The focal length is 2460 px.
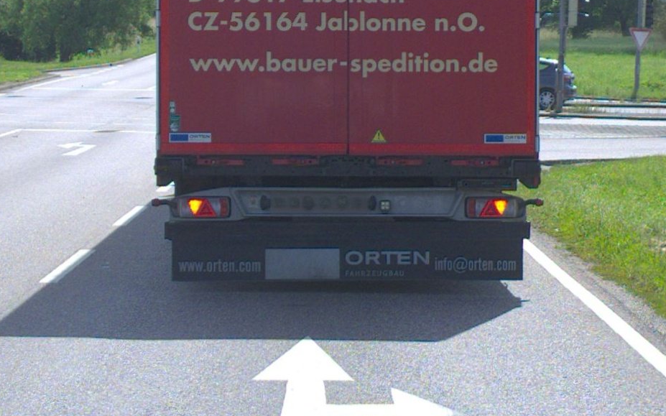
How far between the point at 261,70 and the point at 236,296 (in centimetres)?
152

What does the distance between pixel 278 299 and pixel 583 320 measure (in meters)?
2.20

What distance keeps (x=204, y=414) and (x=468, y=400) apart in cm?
129

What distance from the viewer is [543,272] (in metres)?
18.4

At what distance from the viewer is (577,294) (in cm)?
1670

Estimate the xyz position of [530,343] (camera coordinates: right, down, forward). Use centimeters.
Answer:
(112, 76, 1397)

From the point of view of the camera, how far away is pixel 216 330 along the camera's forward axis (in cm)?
1436

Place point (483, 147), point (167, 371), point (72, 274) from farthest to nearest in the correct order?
point (72, 274) → point (483, 147) → point (167, 371)

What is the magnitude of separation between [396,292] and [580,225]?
6690 mm

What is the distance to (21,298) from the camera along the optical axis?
16.0 m

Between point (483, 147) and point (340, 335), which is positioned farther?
point (483, 147)

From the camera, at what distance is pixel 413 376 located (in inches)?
483

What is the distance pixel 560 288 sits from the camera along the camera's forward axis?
17.2m

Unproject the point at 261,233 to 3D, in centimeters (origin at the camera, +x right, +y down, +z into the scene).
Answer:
(-47, 17, 1621)

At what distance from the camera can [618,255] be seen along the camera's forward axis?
1976 cm

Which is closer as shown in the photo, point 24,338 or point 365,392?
point 365,392

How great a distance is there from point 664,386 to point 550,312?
3.60m

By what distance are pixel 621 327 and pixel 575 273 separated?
3885 mm

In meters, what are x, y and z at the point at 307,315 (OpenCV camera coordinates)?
(-0.16, 0.66, 15.28)

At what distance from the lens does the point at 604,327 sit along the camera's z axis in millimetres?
14692

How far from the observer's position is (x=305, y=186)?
1820 cm

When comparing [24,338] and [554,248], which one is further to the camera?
[554,248]

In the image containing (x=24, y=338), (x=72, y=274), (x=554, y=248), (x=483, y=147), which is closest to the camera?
(x=24, y=338)
